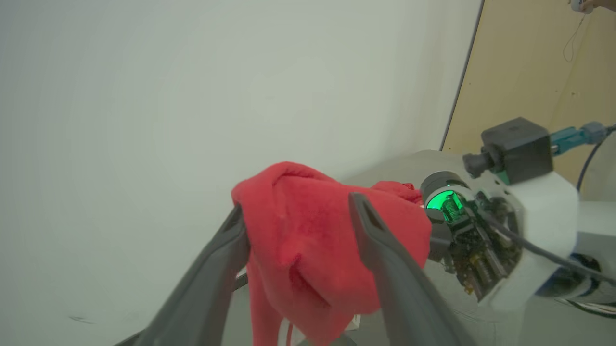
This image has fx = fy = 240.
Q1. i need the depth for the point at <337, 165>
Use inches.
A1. ~36.3 inches

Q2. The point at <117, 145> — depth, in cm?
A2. ~41.2 centimetres

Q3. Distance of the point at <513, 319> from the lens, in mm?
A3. ~378 millimetres

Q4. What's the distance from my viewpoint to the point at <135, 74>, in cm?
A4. ~39.5 centimetres

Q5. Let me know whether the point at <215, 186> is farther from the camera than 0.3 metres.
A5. Yes

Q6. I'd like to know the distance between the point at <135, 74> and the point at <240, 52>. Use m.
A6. ~0.212 metres

